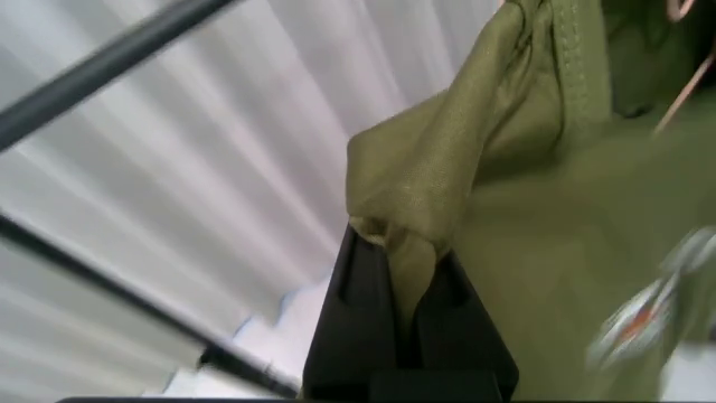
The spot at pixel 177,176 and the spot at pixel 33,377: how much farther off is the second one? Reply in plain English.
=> 16.6 centimeters.
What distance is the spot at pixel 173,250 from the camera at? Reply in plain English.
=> About 114.2 centimeters.
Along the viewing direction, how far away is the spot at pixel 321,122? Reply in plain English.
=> The depth is 108.9 centimeters.
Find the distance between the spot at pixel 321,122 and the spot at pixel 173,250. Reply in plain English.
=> Around 61.1 centimeters, point to point.
